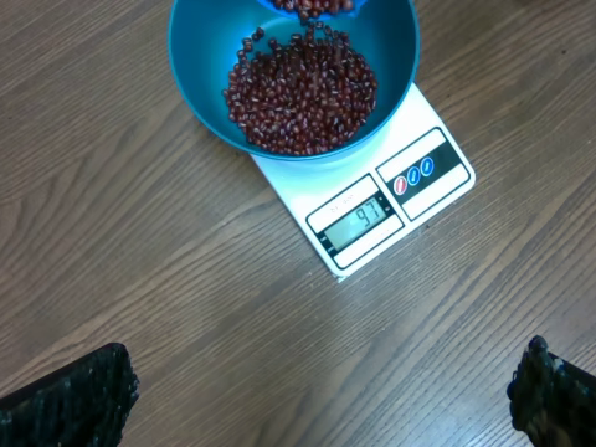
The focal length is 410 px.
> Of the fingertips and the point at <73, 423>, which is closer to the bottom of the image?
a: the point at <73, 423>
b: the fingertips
a
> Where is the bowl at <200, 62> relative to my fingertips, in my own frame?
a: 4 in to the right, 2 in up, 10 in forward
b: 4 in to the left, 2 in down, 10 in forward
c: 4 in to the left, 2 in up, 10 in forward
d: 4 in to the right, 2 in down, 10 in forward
c
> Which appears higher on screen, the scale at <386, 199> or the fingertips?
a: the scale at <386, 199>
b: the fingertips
a
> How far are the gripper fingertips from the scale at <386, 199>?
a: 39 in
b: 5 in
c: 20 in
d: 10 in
d
